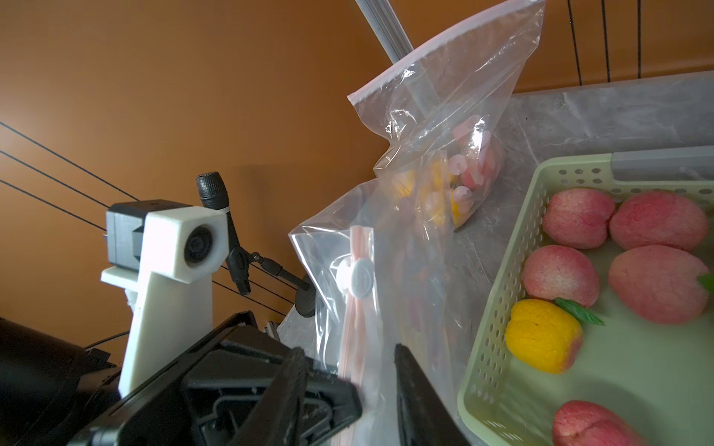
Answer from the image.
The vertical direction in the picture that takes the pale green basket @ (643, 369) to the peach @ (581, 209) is up.
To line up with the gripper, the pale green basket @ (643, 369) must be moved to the left in this image.
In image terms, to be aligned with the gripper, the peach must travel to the left.
